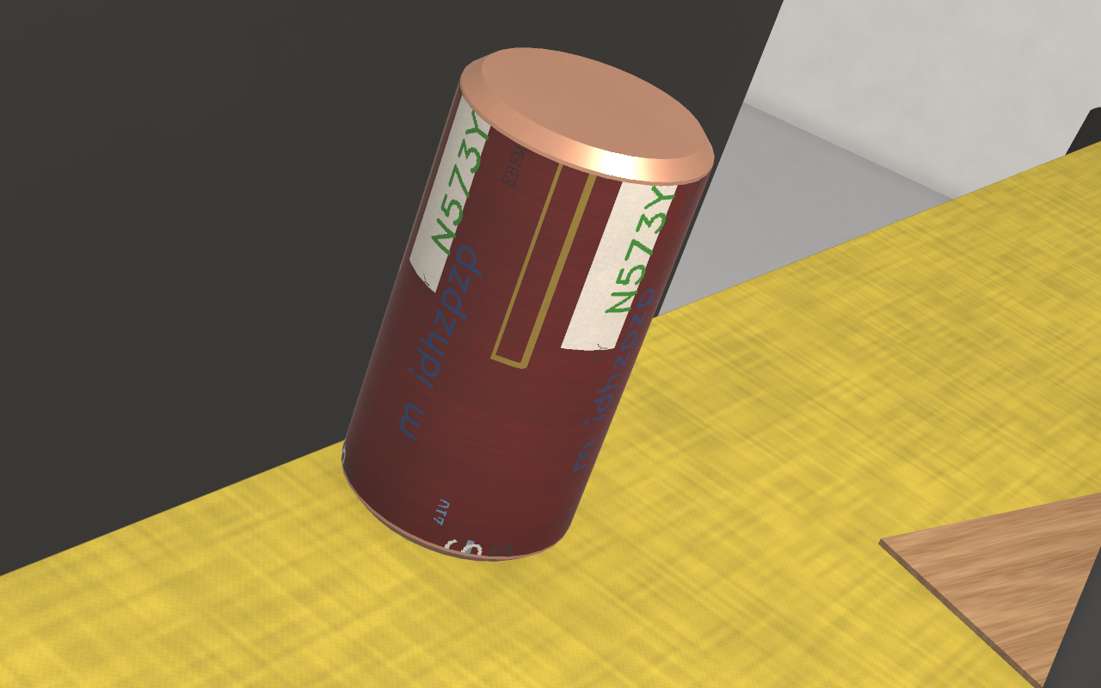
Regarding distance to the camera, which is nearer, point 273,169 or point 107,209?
point 107,209

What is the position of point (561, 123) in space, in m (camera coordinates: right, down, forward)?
(0.003, -0.052, 0.448)

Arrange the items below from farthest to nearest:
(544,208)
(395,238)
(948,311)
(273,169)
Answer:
(395,238)
(273,169)
(948,311)
(544,208)

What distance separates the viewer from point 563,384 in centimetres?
47.1

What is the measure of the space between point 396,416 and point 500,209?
2.64 inches

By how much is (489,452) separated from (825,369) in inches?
8.56

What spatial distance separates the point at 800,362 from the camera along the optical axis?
66.2 centimetres

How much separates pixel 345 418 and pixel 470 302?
54.0cm

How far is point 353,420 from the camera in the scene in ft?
1.665

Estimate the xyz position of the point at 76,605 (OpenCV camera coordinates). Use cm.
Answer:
(-10.9, 6.0, 43.6)

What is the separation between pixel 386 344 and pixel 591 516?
0.286ft

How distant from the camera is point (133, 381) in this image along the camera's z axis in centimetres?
82.8

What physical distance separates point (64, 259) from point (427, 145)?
8.69 inches

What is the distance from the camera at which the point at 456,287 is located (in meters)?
0.463

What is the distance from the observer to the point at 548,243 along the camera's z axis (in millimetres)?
449

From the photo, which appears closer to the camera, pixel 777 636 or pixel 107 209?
pixel 777 636

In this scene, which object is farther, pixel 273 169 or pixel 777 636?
pixel 273 169

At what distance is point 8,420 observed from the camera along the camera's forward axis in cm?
77.4

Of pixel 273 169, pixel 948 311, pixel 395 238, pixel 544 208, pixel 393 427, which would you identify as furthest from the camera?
pixel 395 238

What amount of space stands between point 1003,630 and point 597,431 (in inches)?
5.73

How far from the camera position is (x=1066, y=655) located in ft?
1.653

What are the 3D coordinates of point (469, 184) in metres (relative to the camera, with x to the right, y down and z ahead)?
(-0.019, -0.038, 0.454)

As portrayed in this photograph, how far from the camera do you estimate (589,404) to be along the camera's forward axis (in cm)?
48.0
